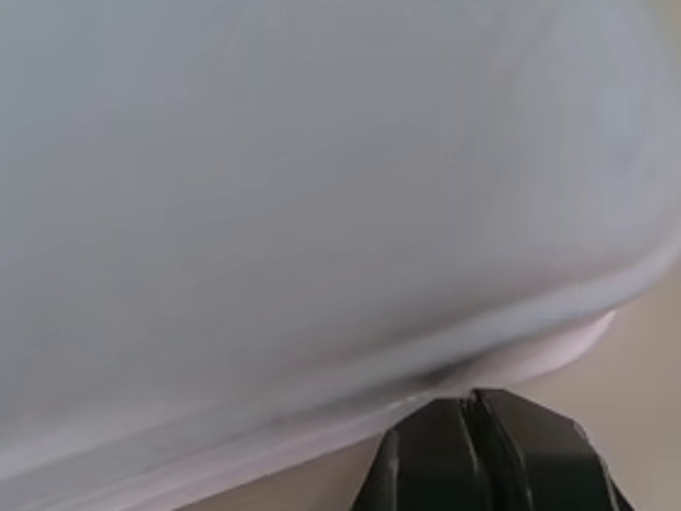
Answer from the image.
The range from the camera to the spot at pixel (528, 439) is 2.9 inches.
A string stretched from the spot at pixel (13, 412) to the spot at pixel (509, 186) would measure 1.9 inches.
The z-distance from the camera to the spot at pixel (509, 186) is 3.6 inches.
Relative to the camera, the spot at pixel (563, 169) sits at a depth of 3.7 inches.
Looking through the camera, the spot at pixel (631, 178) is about 3.7 inches away.
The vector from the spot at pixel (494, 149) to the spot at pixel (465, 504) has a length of 1.5 inches.
